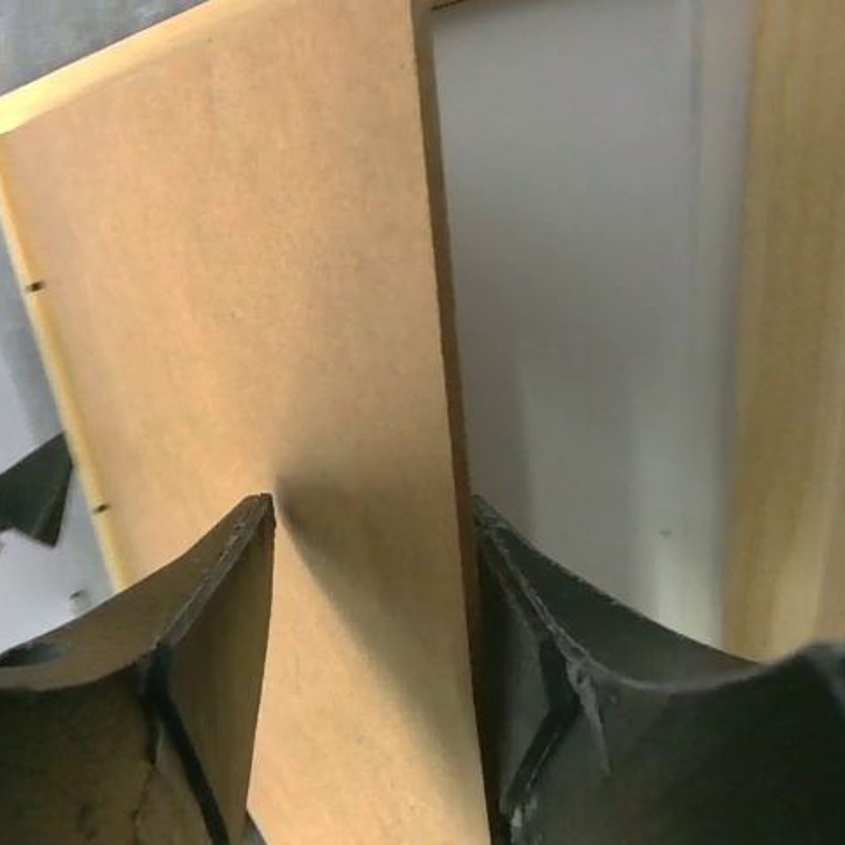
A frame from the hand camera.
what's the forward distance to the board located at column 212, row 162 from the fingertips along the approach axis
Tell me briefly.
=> Around 5.1 cm forward.
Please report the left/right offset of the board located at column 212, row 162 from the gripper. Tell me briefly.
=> About 2.9 cm to the left, I think.
